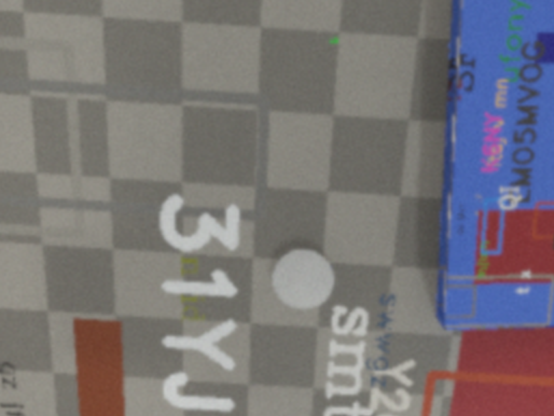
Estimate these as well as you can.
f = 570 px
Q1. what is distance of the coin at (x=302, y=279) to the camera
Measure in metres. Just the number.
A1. 0.172

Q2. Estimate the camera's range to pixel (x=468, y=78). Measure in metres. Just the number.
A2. 0.151

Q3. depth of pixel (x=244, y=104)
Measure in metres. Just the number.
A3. 0.168

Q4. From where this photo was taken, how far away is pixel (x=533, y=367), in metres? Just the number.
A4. 0.174

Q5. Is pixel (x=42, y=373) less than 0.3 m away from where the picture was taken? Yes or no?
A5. yes

